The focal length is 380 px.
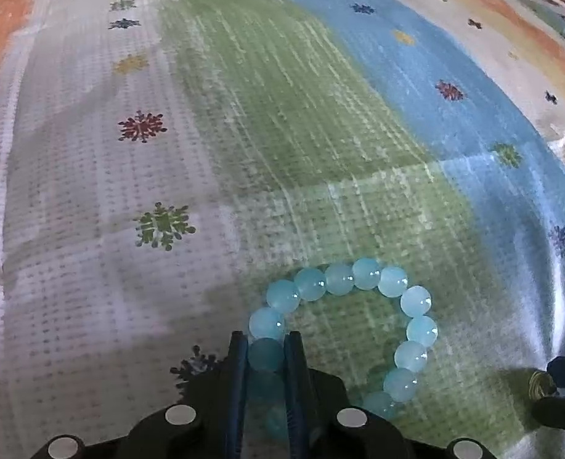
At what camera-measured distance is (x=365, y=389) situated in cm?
11.6

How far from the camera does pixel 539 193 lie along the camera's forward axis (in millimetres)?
184

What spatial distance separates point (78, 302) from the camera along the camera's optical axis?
4.53 inches

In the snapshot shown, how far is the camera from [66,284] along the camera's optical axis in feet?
0.387

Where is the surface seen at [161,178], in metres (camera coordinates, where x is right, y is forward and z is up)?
(-0.049, 0.149, 0.021)

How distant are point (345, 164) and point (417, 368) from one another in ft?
0.307

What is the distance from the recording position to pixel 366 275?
0.136 meters

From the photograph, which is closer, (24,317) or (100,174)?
(24,317)

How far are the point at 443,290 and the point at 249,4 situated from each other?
0.248 metres

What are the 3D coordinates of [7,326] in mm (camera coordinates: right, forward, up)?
(-97, 104, -33)

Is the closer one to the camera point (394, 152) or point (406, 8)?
point (394, 152)

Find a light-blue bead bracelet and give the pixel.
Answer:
(415, 304)

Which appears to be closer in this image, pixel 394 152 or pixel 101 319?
pixel 101 319

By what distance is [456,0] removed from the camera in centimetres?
36.9

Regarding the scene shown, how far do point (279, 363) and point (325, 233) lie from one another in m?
0.054

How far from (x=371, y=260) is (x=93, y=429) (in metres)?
0.114

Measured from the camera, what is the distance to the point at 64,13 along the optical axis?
23.5cm

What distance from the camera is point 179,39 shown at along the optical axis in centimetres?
21.4
